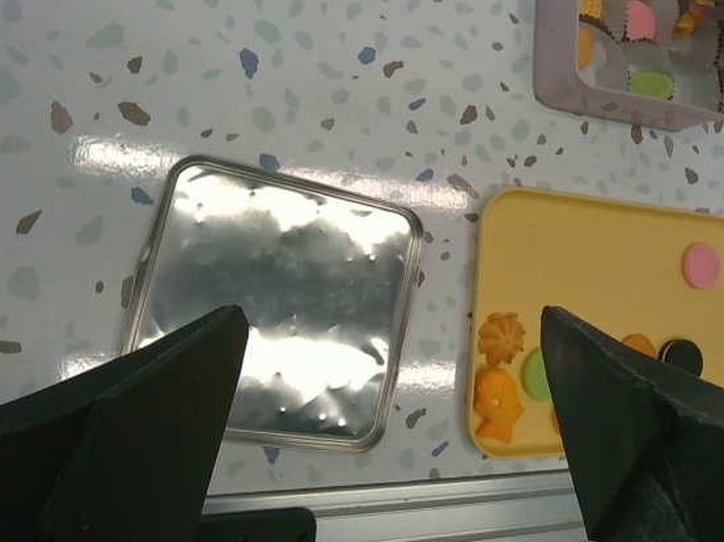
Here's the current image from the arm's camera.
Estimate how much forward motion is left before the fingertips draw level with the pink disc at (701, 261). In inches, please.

I'd say 8.9 inches.

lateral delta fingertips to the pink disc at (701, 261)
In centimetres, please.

It's 28.4 centimetres to the right.

